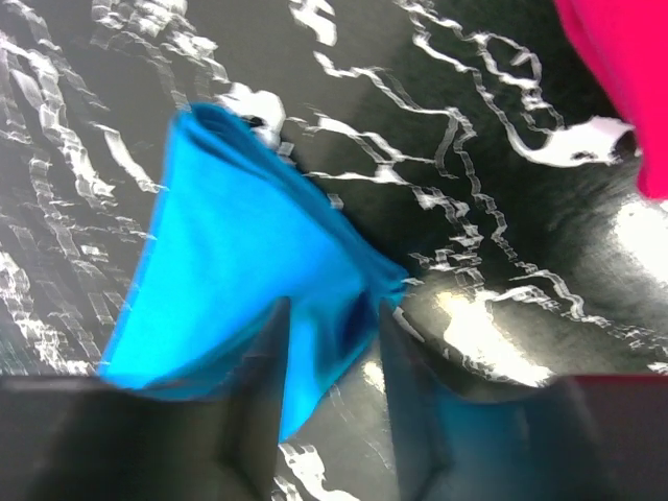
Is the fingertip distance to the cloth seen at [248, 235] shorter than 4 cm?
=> nope
